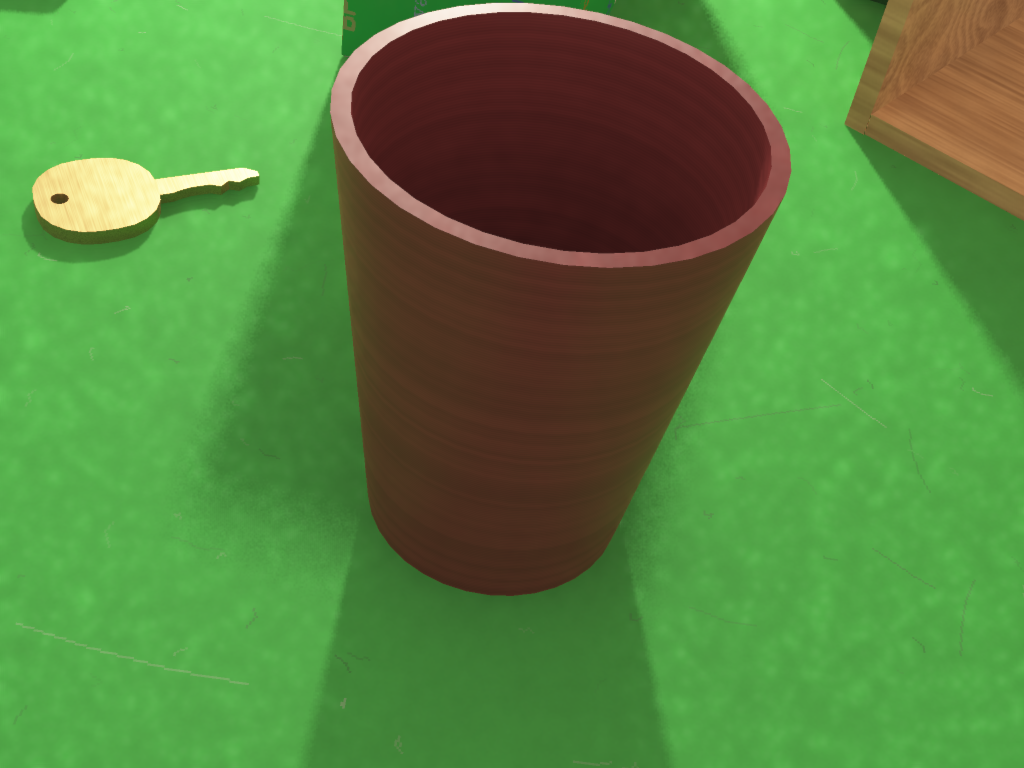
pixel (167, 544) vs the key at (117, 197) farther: key at (117, 197)
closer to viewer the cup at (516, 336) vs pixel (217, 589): cup at (516, 336)
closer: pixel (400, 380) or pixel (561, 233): pixel (400, 380)
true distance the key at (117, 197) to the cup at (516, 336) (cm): 15
